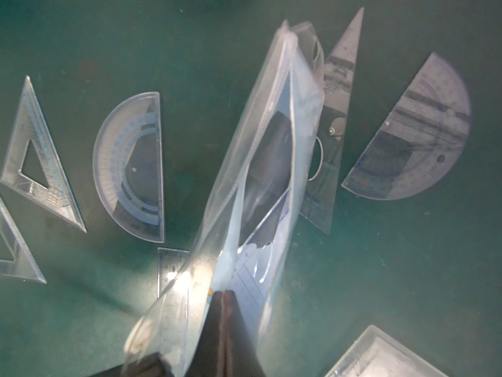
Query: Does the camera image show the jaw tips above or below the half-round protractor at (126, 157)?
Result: Below.
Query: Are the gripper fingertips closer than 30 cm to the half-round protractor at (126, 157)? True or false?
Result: True.
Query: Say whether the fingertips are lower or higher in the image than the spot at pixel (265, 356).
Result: Higher.
